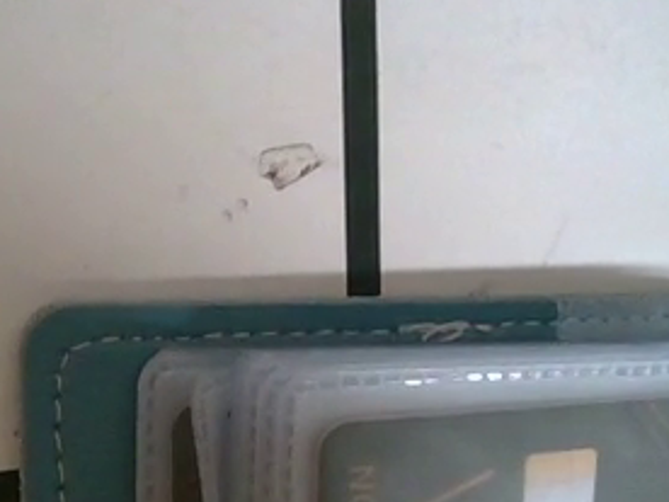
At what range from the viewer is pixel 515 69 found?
0.109 metres

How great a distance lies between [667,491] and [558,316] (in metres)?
0.023

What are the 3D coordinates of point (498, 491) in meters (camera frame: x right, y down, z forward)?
(0.016, 0.024, 0.096)

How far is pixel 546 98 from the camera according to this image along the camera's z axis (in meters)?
0.110

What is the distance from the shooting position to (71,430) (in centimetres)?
9.0

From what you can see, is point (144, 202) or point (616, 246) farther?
point (616, 246)

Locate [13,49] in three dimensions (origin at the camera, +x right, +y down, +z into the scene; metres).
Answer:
(-0.029, -0.018, 0.088)

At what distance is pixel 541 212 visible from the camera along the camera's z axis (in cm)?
11.1

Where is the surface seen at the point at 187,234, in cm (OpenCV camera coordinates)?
(-1.5, -0.2, 9.5)

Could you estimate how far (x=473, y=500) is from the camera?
0.310 ft

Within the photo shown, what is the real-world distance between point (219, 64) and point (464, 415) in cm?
4.2

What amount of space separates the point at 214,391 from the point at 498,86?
0.046 metres

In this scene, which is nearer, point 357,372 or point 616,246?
point 357,372

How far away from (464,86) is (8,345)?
55 millimetres

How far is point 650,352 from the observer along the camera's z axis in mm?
104

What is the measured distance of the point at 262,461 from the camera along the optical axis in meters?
0.086

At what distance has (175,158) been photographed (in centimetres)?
9.4

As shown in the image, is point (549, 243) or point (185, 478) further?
point (549, 243)

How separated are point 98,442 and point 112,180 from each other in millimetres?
25

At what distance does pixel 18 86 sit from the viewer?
88 millimetres

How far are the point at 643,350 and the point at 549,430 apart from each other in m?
0.015
